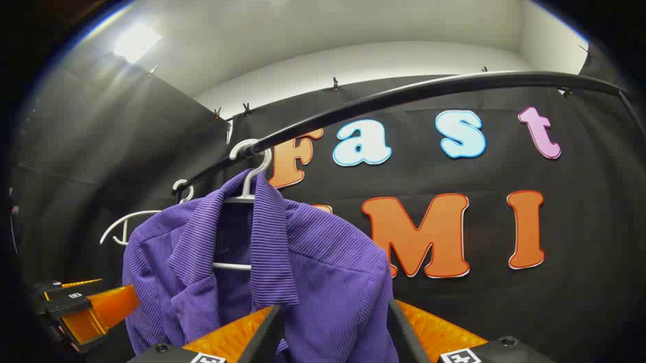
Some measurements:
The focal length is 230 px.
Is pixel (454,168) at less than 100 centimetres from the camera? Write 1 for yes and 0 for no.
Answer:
1
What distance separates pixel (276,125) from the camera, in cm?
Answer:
117.2
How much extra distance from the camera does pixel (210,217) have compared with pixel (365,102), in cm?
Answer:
4.7
